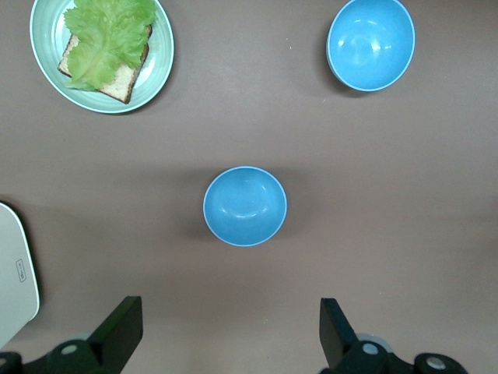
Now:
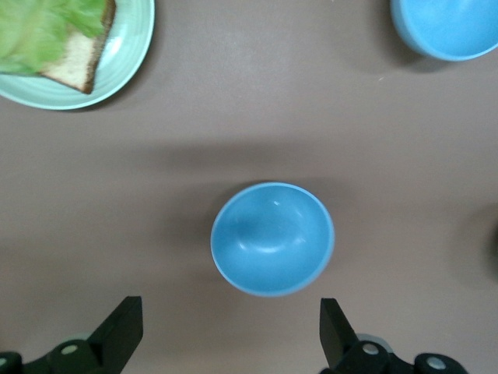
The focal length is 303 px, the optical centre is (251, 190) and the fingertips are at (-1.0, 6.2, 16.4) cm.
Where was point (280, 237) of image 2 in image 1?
[252, 207]
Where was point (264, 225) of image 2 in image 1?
[240, 199]
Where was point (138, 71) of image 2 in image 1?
[160, 90]
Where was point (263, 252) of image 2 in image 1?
[241, 218]
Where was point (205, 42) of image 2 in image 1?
[205, 72]
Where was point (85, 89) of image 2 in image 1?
[125, 100]
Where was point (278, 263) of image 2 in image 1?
[251, 226]
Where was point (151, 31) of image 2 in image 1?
[170, 65]
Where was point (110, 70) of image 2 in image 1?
[142, 89]
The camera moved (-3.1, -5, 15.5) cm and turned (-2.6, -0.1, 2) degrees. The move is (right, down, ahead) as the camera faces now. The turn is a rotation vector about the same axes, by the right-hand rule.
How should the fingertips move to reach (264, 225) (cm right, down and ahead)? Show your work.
In image 1: (240, 199)
Lens distortion: small
With the camera's turn undone = (240, 199) rotated by (2.6, 0.1, -2) degrees = (241, 186)
Shift in y = 186 - 225 = -39 px
Pixels from centre = 186 - 190 = -4 px
Depth = (focal length * move down - pixels from centre * move ahead) / shift = (303 * (-5) - (-4) * 15.5) / (-39) = (-1515 - (-62)) / (-39) = -1453 / (-39) = 37.3 cm
Right of the camera = (x - centre x) * depth / focal length = (264 - 251) * 37.3 / 303 = 1.6 cm
Down from the camera = (y - centre y) * depth / focal length = (225 - 190) * 37.3 / 303 = 4.3 cm
From the fingertips = (right, down, depth) - fingertips = (1.6, 4.3, 37.3) - (-1.0, 6.2, 16.4) = (2.6, -1.9, 20.9) cm
Would the fingertips close on that exact spot? no
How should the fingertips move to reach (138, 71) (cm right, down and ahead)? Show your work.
In image 1: (160, 90)
Lens distortion: small
With the camera's turn undone = (160, 90) rotated by (2.6, 0.1, -2) degrees = (155, 78)
Shift in x = 155 - 138 = 17 px
Pixels from centre = 155 - 251 = -96 px
Depth = (focal length * move right - pixels from centre * move ahead) / shift = (303 * (-3.1) - (-96) * 15.5) / 17 = (-939.3 - (-1488)) / 17 = 548.7 / 17 = 32.3 cm
Right of the camera: about -12.2 cm
Down from the camera: about -12.9 cm
From the fingertips = (right, down, depth) - fingertips = (-12.2, -12.9, 32.3) - (-1.0, 6.2, 16.4) = (-11.2, -19.1, 15.9) cm
Would the fingertips close on that exact spot? no
